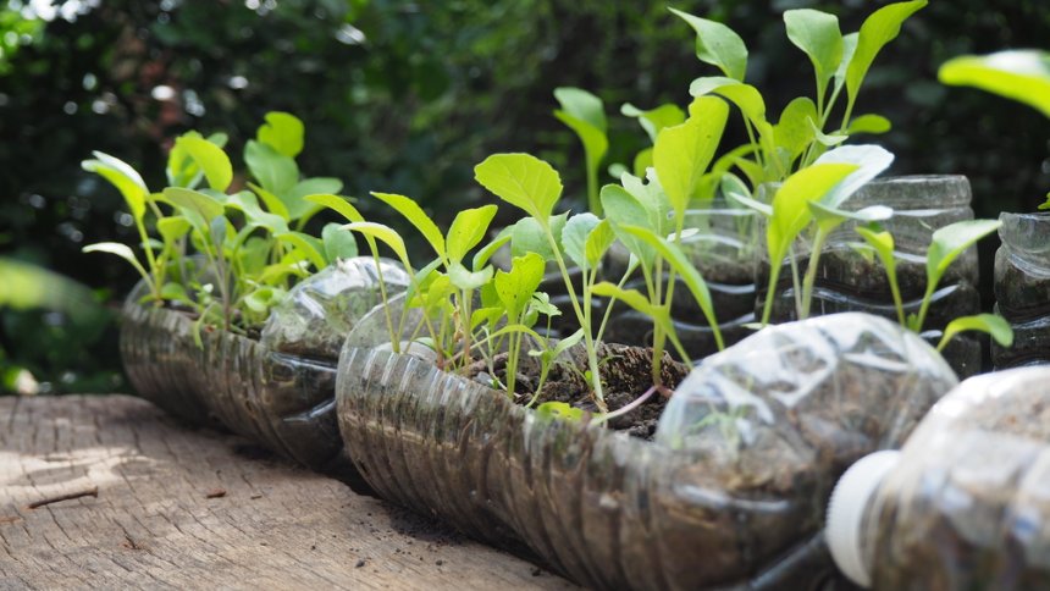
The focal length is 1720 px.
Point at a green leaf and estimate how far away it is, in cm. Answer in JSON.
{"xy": [689, 152], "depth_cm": 70.3}
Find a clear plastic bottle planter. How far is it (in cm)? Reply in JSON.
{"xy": [233, 386], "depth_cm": 95.6}
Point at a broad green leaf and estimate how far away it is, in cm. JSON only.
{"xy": [684, 274], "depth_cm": 65.5}
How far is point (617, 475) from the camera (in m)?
0.640
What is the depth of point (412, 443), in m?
0.771
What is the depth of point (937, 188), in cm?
84.1
